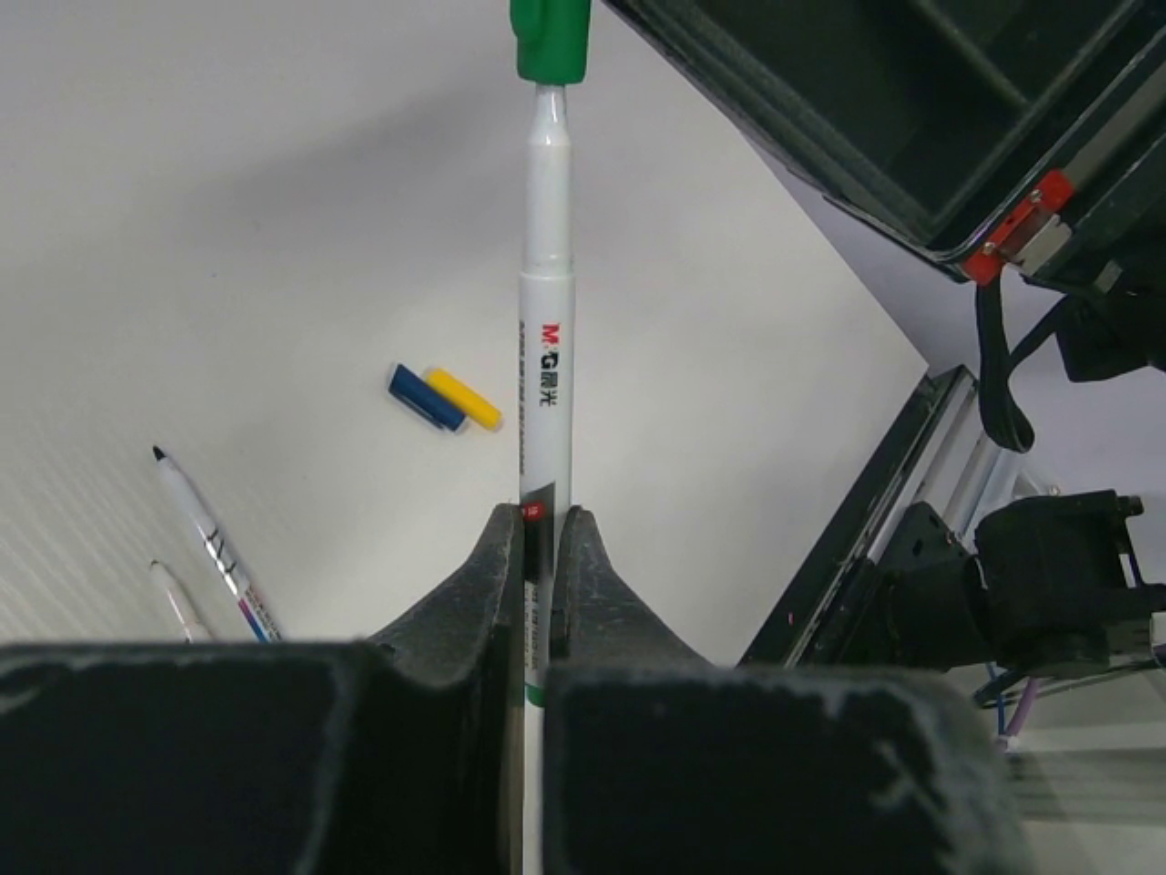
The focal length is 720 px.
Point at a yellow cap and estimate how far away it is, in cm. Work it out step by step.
Location: (443, 381)
Opposite edges: (429, 372), (499, 424)
Size in pixels = sqrt((499 - 429)^2 + (424 - 372)^2) = 87 px
Real size ≈ 4.4 cm
Depth = focal length * real size / size in pixels = 720 * 4.4 / 87 = 36.4 cm
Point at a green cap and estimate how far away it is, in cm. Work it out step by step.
Location: (549, 26)
Opposite edges: (518, 42), (587, 42)
Size in pixels = 587 - 518 = 69 px
Real size ≈ 1.1 cm
Depth = focal length * real size / size in pixels = 720 * 1.1 / 69 = 11.5 cm
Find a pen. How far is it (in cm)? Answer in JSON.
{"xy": [212, 542], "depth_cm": 28.3}
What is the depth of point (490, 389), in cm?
38.1
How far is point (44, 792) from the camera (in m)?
0.030
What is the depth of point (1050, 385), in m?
0.619
